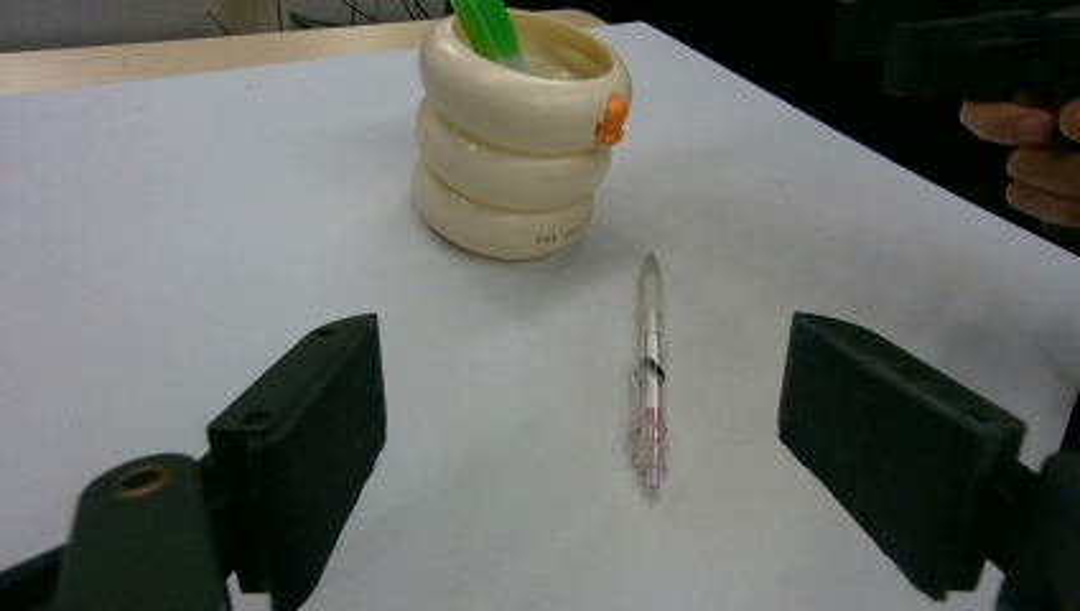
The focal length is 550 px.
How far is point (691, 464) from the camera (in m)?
0.23
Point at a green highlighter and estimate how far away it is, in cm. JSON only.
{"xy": [490, 44], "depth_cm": 25.7}
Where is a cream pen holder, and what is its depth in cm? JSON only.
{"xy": [518, 128], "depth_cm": 23.5}
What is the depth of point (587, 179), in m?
0.27
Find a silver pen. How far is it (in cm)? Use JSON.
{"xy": [645, 426], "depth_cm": 23.2}
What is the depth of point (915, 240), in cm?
41.3
